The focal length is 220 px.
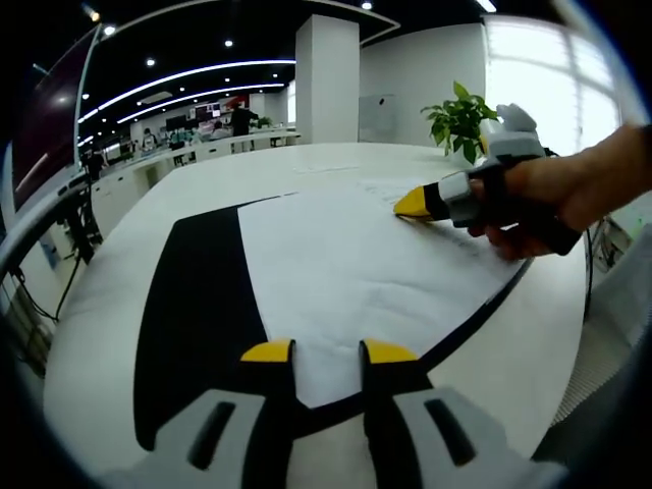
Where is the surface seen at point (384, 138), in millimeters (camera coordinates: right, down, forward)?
(925, -1756, 3154)

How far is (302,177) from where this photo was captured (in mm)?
444

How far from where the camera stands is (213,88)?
14.521 feet

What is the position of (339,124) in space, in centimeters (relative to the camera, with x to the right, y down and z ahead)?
(15.6, -166.2, 265.5)

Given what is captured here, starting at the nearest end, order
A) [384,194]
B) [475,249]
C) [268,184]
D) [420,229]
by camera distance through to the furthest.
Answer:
1. [475,249]
2. [420,229]
3. [384,194]
4. [268,184]

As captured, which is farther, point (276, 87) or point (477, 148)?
point (276, 87)

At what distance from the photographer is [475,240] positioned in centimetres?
20.5

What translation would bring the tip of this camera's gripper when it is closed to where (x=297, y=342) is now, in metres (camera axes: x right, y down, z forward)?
(-0.023, 0.003, 0.007)

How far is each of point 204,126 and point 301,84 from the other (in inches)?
105.32

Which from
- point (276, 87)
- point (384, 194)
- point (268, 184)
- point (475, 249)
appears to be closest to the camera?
point (475, 249)

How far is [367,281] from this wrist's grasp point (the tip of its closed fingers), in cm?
6.5

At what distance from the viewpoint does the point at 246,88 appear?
4.95m

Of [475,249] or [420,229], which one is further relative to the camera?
[420,229]

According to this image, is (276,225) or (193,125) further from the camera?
(193,125)

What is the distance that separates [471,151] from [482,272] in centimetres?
73.6

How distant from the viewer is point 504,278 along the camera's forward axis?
15.1 centimetres

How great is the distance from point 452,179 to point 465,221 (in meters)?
0.05

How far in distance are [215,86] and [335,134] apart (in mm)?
4988

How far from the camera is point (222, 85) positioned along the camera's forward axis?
4485 mm

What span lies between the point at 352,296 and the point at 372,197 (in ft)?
0.66

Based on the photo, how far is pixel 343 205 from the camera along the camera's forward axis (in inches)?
11.54

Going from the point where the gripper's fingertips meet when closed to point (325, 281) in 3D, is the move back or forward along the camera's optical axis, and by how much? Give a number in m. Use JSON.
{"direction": "forward", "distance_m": 0.053}

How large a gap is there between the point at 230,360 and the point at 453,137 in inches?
37.97

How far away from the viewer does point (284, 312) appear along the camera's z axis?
0.14m

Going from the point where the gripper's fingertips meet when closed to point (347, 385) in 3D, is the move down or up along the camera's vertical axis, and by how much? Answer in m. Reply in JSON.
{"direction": "down", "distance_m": 0.018}

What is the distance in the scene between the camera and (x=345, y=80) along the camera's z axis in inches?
91.22

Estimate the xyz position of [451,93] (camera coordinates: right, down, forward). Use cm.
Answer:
(155.1, -190.3, 186.2)
